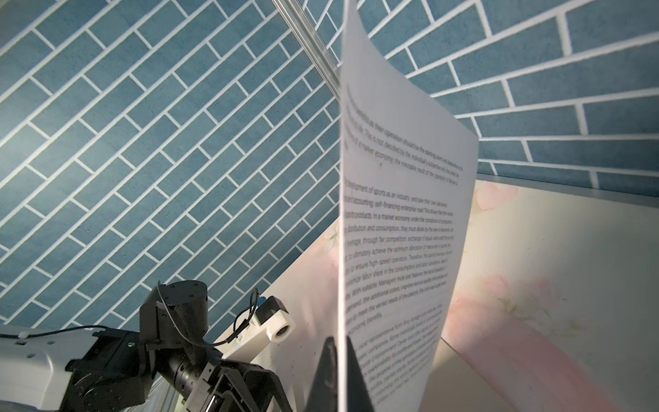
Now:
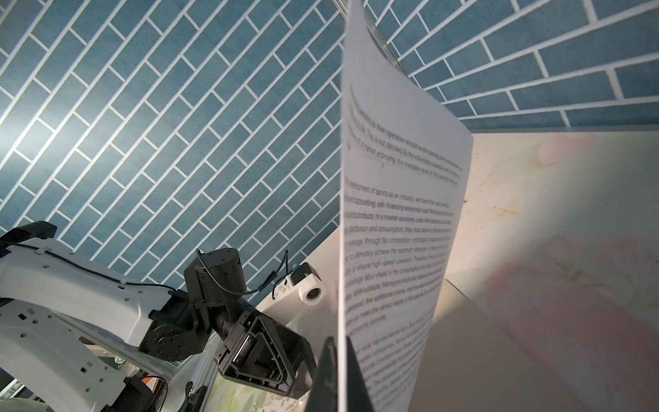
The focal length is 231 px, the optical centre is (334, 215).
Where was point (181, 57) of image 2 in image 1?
[129, 75]
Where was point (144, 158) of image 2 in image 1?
[74, 183]
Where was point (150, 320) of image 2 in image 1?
moved
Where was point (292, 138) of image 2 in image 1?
[255, 164]
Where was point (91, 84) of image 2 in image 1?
[3, 94]
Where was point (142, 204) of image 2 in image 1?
[69, 236]
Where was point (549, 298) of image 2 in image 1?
[495, 330]
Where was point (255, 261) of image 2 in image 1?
[212, 292]
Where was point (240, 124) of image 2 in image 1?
[197, 148]
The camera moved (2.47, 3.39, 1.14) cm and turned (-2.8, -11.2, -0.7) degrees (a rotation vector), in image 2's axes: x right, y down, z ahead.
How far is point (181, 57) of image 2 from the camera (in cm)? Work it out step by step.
Match in image 1: (129, 75)
Lens distortion: small, but non-square pixels can throw off triangulation
Depth by eye ≈ 50.0 cm
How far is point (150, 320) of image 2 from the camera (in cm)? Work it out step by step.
Match in image 1: it moved, so can't triangulate
Depth by eye ≈ 28.7 cm
